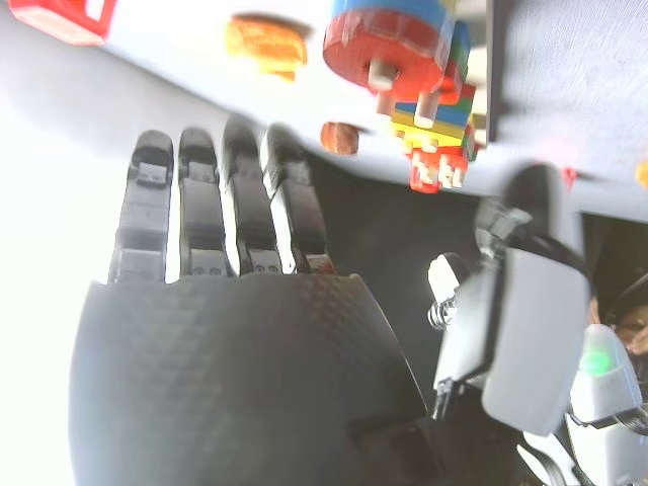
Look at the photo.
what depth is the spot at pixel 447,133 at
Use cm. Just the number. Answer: 17.6
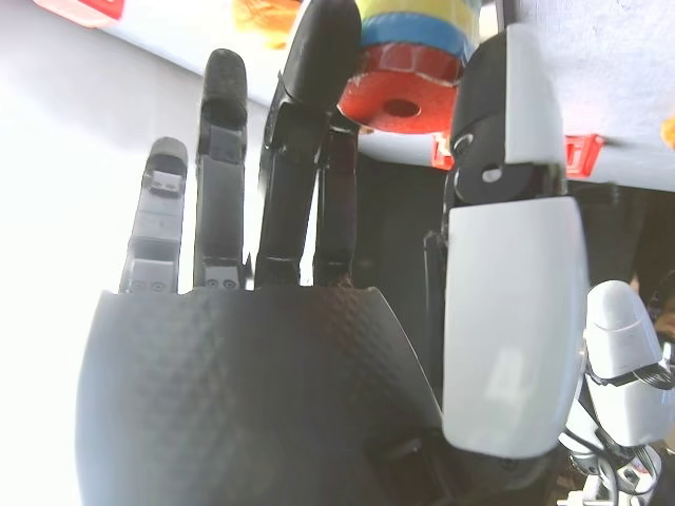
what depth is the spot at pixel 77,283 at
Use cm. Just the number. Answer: 31.3
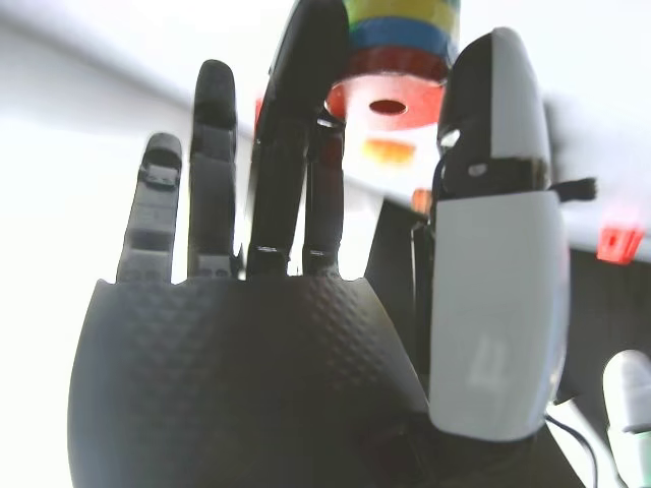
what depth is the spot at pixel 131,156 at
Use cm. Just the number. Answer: 33.6
